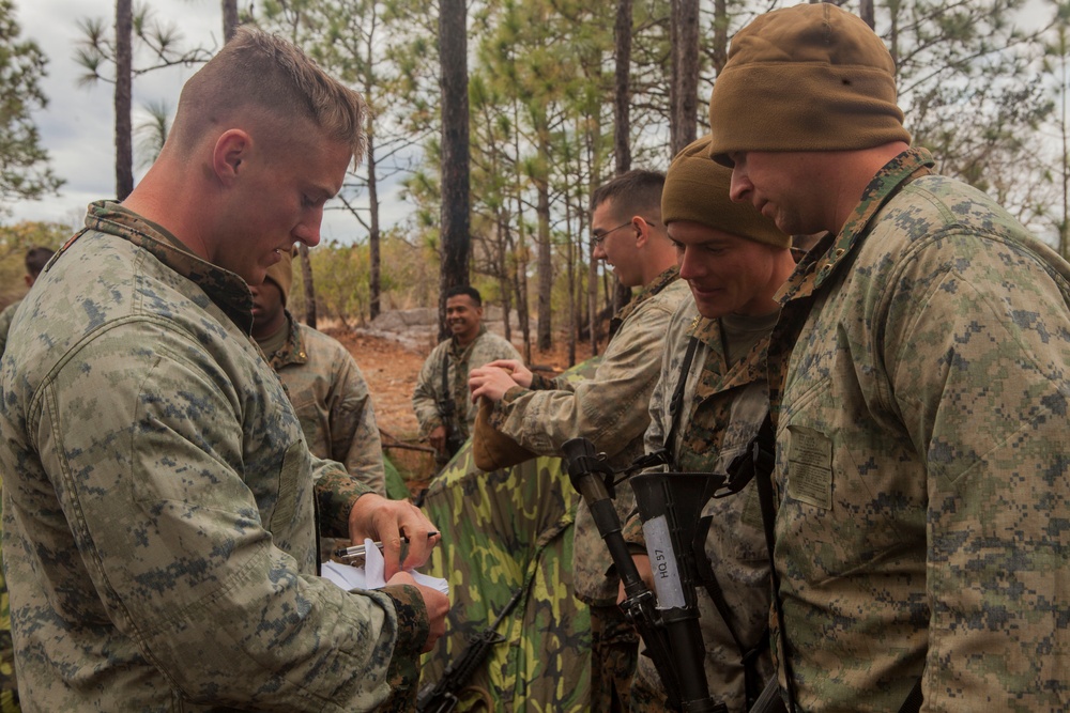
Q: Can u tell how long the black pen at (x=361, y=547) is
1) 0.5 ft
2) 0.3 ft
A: 1
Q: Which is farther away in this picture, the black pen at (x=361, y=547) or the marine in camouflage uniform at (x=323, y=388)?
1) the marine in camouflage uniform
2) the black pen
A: 1
